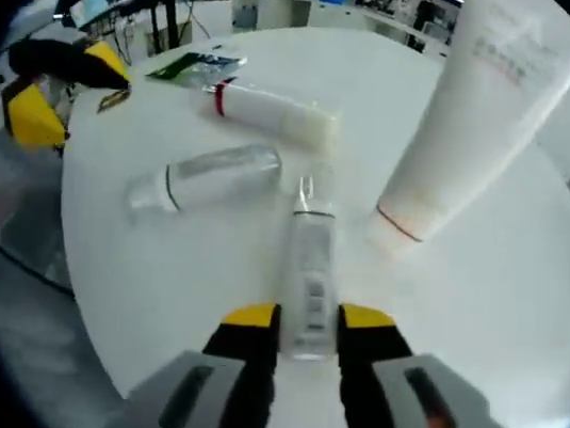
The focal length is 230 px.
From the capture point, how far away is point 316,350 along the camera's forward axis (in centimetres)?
9.1

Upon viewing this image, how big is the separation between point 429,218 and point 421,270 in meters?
0.06

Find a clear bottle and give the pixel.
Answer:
(209, 177)

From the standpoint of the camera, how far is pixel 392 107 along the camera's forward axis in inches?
10.71

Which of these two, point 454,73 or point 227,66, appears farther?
point 227,66

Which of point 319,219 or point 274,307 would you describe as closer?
point 274,307

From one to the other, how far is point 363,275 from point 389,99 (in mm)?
283

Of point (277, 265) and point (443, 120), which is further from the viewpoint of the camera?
point (277, 265)

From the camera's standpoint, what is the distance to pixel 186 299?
12.4 centimetres

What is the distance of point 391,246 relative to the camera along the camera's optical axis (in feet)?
0.48

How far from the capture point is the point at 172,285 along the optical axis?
0.417ft

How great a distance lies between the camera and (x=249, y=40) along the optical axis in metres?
0.41

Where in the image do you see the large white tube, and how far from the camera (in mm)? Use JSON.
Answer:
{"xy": [475, 105], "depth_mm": 50}

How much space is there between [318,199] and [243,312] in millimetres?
76

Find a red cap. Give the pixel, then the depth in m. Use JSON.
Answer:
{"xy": [220, 97], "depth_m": 0.198}

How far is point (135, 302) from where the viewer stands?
11.7 centimetres

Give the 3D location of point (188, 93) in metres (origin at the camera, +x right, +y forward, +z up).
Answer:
(-0.135, 0.250, 0.160)

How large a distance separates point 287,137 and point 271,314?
0.16 metres

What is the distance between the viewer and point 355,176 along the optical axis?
7.38 inches

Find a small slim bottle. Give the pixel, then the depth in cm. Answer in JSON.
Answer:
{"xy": [311, 291], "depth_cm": 10.4}

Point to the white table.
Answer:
(507, 275)

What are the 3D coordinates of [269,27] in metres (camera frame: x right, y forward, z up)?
(-0.343, 2.659, 2.984)
